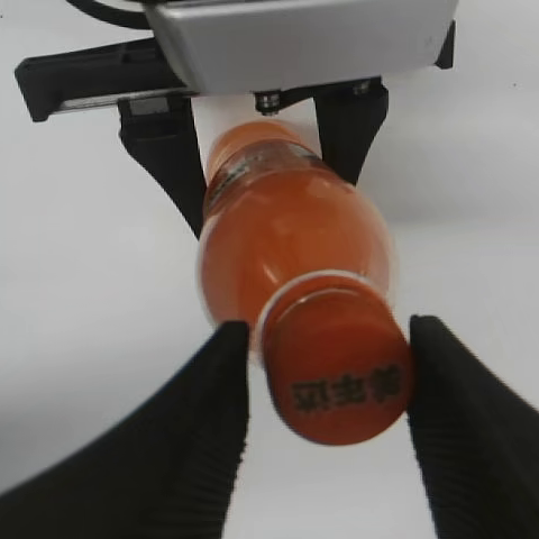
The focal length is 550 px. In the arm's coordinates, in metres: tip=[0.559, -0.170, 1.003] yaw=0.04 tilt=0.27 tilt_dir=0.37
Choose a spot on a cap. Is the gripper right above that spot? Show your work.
Cap: at (336, 365)
Spot straight below the gripper: (331, 364)
Error right in the picture ≈ -0.006 m
Error up in the picture ≈ 0.012 m
Picture right, in the arm's axes = (cos(yaw), sin(yaw)) = (cos(0.04), sin(0.04)) = (0.999, 0.040)
Picture up, in the arm's axes = (-sin(yaw), cos(yaw)) = (-0.040, 0.999)
Move = error right * picture right + error up * picture up = -0.006 * (0.999, 0.040) + 0.012 * (-0.040, 0.999) = (-0.006, 0.012) m
New position = tip + move = (0.559, -0.170) + (-0.006, 0.012) = (0.553, -0.158) m
Distance to move = sqrt((-0.006)^2 + 0.012^2) = 0.013 m
Lined up (within 0.02 m)? 0.013 < 0.02, so yes
